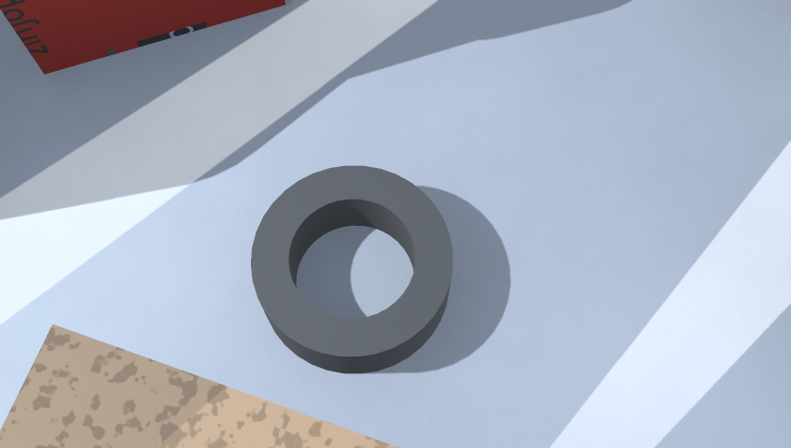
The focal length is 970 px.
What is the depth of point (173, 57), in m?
0.288
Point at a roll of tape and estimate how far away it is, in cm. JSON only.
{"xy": [335, 210], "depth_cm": 25.6}
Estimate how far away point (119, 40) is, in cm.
28.3
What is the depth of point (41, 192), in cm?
27.3
